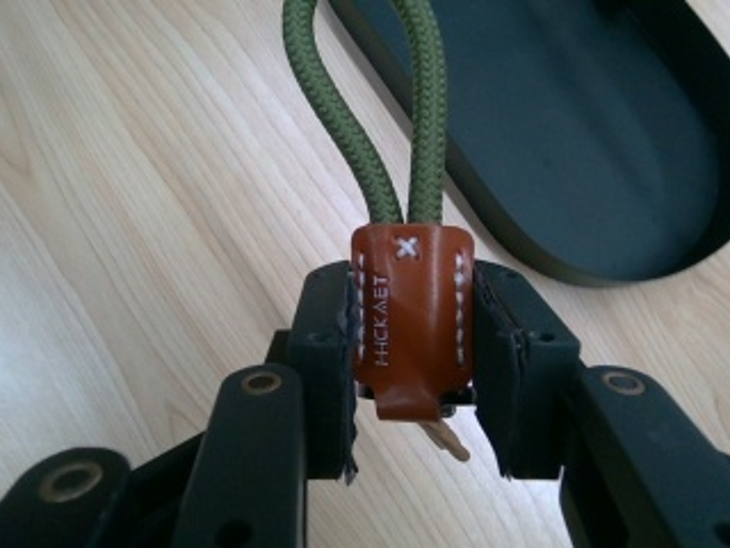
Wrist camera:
How far away does the black oval tray seen at 591,126 sit from the point where this was shot (meters)? Roughly is fine. Tell me briefly.
Looks like 0.28 metres.
What's the camera's distance to the surface at 74,256 (meters)? Roughly is fine. Answer in a sentence.
I'd estimate 0.25 metres.
Along the viewing direction, how far away is the surface at 181,138 (meters)? Roughly is fine. Answer in a sentence.
It's 0.26 metres away.
For this image, determine the depth of the surface at 393,425. Answer in meters. Roughly is fine. Tell me briefly.
0.24 metres or so.
What is the distance between the camera and the surface at 217,58 (meters)? Roughly is fine. Tell me briefly.
Maybe 0.27 metres.
